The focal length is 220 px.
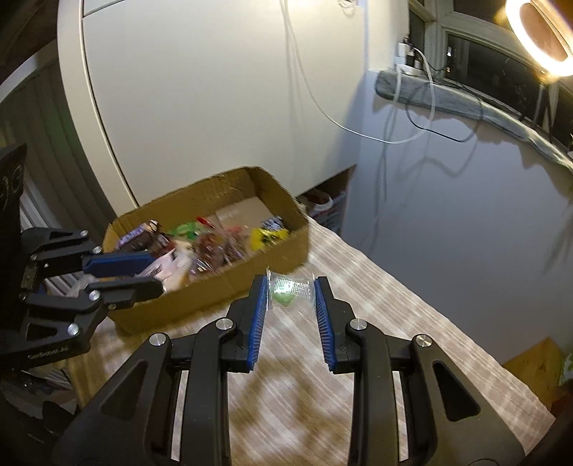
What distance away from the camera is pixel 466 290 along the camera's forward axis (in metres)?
0.517

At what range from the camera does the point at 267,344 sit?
200 millimetres

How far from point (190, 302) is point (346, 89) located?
575 mm

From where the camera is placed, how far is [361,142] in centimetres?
63.7

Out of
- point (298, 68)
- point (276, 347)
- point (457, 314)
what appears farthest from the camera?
point (457, 314)

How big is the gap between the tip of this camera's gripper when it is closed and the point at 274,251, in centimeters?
9.0

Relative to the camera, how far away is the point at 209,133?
33.9 cm

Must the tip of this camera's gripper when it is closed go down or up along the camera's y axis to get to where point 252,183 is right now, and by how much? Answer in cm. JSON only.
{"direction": "up", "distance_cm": 10.6}

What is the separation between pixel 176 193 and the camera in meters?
0.298

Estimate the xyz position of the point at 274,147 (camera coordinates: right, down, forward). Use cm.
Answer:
(-2.9, -16.8, 45.1)

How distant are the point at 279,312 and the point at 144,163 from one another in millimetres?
297

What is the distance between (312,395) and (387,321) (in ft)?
0.363

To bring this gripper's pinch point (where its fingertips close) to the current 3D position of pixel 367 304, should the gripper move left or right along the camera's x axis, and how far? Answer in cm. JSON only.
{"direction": "right", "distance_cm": 8.7}

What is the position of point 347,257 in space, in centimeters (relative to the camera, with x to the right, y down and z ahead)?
(7.4, 3.9, 27.0)

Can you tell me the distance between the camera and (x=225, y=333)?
0.070m

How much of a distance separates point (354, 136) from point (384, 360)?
66.0cm

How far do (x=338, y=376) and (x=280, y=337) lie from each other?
0.234 ft

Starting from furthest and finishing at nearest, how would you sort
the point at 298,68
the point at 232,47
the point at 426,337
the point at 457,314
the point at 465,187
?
1. the point at 457,314
2. the point at 465,187
3. the point at 298,68
4. the point at 232,47
5. the point at 426,337

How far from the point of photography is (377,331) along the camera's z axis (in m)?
0.072

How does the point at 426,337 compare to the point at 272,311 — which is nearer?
the point at 426,337

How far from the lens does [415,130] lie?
1.549 feet

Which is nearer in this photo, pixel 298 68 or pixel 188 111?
pixel 188 111

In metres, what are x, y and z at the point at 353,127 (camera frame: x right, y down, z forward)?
(0.191, -0.290, 0.582)

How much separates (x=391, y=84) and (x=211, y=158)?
48.0cm

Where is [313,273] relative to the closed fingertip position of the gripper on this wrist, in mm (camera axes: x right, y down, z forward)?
(29, 19, 129)

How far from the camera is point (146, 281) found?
0.114 metres

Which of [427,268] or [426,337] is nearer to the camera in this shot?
[426,337]
